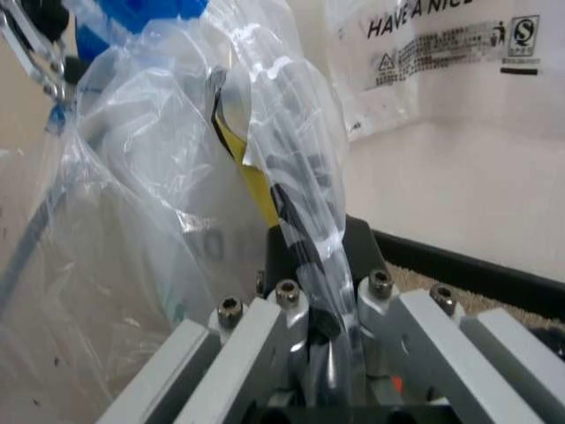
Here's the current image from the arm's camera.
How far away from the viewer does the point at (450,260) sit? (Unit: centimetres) 46.2 cm.
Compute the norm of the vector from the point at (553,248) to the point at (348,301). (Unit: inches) 16.9 in.
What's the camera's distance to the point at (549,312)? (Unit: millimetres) 392 mm.
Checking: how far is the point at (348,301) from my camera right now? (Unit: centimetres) 9.5 cm.
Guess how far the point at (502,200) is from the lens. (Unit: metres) 0.382 m.
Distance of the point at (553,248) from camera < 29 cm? No.
